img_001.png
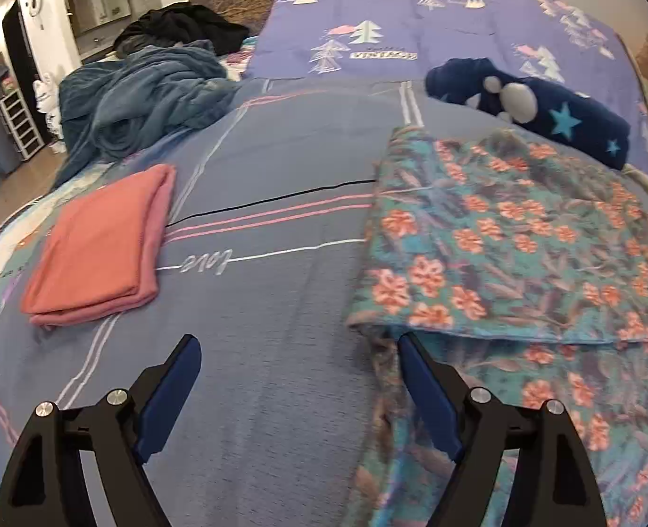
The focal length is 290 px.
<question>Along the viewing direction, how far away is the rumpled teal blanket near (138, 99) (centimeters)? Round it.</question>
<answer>Around 45 centimetres</answer>
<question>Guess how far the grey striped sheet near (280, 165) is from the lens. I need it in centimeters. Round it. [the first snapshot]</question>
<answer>Around 30 centimetres</answer>
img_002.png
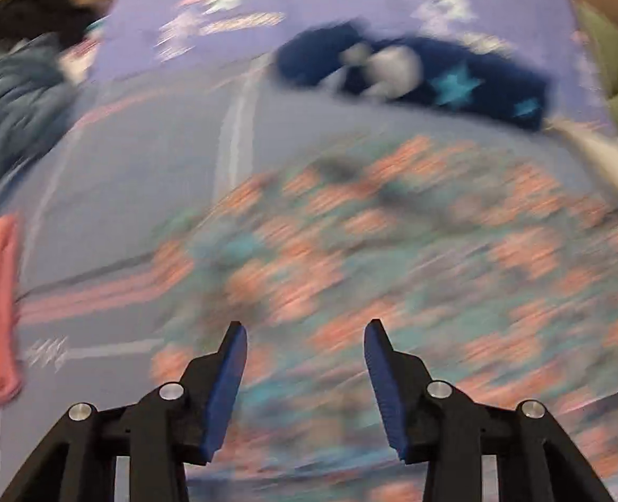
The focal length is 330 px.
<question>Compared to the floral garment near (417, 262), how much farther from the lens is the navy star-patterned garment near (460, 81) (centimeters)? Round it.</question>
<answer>Around 12 centimetres</answer>
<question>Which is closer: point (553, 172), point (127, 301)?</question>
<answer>Point (127, 301)</answer>
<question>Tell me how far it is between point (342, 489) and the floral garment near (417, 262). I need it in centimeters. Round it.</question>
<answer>Around 13 centimetres</answer>
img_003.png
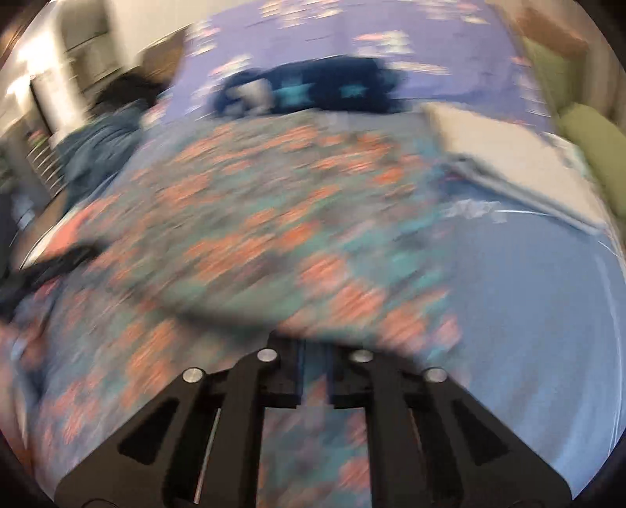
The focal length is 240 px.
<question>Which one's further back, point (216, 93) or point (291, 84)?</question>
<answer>Point (216, 93)</answer>
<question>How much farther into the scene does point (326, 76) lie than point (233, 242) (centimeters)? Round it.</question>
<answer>Around 14 centimetres</answer>
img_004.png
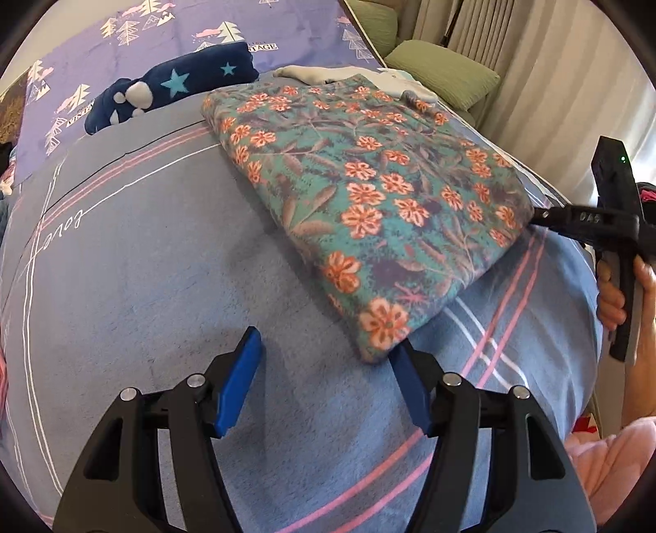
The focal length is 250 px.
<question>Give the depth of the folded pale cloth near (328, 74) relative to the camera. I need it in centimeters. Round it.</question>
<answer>Around 30 centimetres</answer>
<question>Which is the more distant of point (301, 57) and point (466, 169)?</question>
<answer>Point (301, 57)</answer>
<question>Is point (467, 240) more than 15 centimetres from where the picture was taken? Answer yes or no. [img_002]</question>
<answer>Yes</answer>
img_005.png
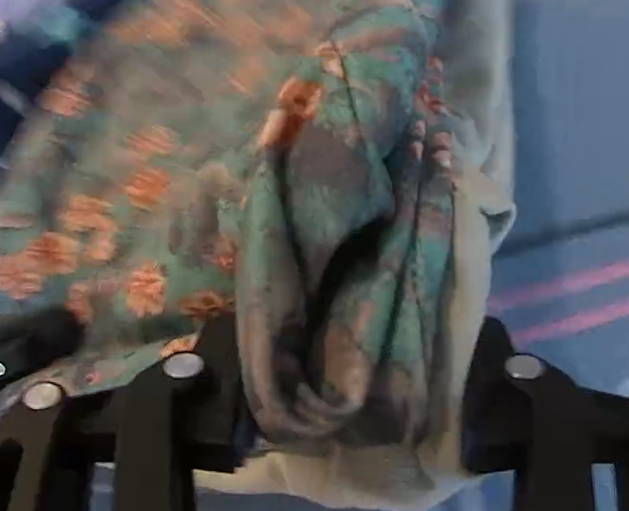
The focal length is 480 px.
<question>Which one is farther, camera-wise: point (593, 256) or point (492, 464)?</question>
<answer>Point (593, 256)</answer>
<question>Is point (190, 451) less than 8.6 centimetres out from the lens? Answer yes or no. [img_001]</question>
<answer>No</answer>
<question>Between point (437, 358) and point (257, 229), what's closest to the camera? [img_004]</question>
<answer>Point (437, 358)</answer>
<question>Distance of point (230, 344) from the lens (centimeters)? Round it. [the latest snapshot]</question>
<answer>Around 9 centimetres</answer>
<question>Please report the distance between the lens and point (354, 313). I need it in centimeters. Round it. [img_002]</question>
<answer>Around 17 centimetres</answer>
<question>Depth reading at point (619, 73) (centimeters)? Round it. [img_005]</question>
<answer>Around 16 centimetres</answer>
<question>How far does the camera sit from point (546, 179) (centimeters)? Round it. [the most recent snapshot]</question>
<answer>Around 16 centimetres</answer>
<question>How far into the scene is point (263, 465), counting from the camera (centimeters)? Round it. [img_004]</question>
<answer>Around 8 centimetres</answer>
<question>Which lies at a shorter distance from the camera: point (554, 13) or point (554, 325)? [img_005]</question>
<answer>Point (554, 325)</answer>
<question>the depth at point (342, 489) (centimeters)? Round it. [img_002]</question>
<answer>Around 12 centimetres</answer>
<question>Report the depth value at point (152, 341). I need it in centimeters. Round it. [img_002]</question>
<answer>Around 18 centimetres</answer>
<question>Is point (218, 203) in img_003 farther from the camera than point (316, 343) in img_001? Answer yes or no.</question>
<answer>Yes</answer>
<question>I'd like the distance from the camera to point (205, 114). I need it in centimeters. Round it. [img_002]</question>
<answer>Around 32 centimetres</answer>
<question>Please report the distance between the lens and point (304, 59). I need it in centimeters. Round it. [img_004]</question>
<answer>Around 64 centimetres</answer>
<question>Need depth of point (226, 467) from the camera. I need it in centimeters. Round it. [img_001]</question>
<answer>Around 11 centimetres</answer>
